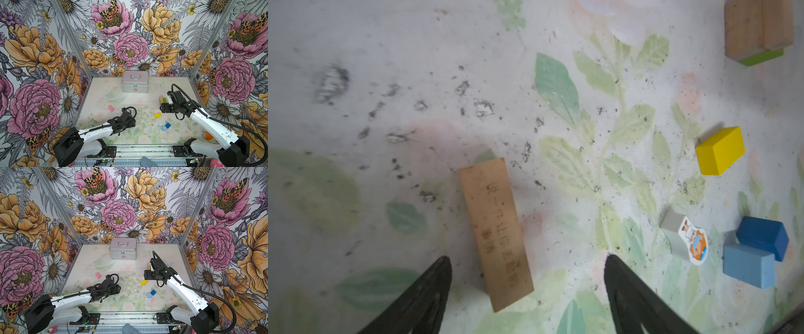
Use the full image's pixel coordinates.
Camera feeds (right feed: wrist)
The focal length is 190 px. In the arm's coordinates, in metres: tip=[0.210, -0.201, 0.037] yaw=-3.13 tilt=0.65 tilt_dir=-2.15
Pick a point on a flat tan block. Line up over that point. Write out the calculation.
Flat tan block: at (497, 231)
Where the gripper would land: (518, 258)
Offset right in the picture ≈ -0.013 m
Offset up in the picture ≈ 0.016 m
Picture right, in the arm's axes = (cos(yaw), sin(yaw)) = (cos(-3.13), sin(-3.13)) = (-1.000, -0.012)
Picture up, in the arm's axes = (-sin(yaw), cos(yaw)) = (0.012, -1.000)
Move = offset right × picture right + offset up × picture up = -0.013 × (-1.000, -0.012) + 0.016 × (0.012, -1.000) = (0.013, -0.016) m
New position = tip + move = (0.210, -0.201) + (0.013, -0.016) = (0.223, -0.217) m
Length of the move = √(0.013² + (-0.016)²) = 0.021 m
Lined up before the move (within 0.02 m)? 0.021 ≥ 0.02, so no
